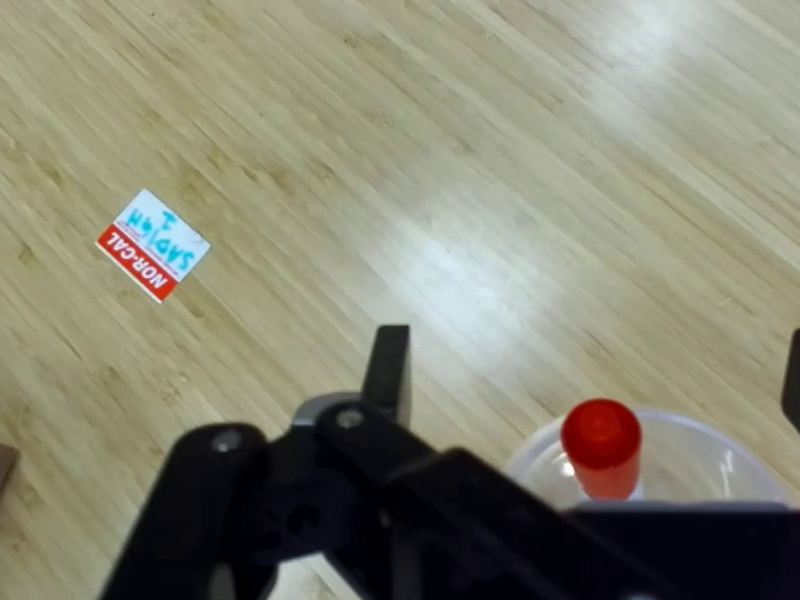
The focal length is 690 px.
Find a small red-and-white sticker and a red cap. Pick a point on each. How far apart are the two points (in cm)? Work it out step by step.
Small red-and-white sticker: at (152, 243), depth ≈ 34.6 cm
Red cap: at (601, 427), depth ≈ 15.9 cm
Gap in the image plane ≈ 19.6 cm
Depth gap = 34.6 - 15.9 = 18.7 cm
Straight-line distance = √(gap in the image plane² + depth gap²) = √(19.6² + 18.7²) = 27.1 cm
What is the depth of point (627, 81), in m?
0.335
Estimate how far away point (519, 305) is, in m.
0.317
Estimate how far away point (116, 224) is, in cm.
35.1
